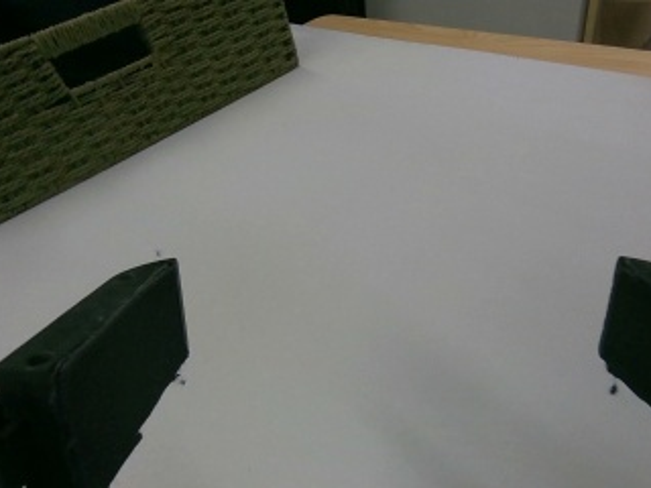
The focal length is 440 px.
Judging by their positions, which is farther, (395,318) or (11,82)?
(11,82)

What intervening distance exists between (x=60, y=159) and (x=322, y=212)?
0.839ft

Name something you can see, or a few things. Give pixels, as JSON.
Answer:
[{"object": "white sheet", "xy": [159, 253]}]

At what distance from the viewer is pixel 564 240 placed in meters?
0.232

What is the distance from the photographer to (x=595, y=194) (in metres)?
0.252

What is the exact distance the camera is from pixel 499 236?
0.247m

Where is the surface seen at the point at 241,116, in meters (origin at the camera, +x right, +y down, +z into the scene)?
(-0.083, -0.127, 0.445)

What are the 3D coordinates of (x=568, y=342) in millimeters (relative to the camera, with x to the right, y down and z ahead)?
(109, 44, 190)

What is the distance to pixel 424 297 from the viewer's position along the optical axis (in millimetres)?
228

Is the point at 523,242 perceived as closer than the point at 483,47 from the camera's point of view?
Yes

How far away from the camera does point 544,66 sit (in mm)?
384

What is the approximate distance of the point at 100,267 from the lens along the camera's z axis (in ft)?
1.029

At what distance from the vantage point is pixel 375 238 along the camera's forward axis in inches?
10.59

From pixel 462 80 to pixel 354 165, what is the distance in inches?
5.94

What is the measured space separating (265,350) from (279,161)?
18.2 cm

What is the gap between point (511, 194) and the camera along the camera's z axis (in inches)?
10.61

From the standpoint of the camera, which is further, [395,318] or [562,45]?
[562,45]

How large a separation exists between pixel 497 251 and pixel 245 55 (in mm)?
352
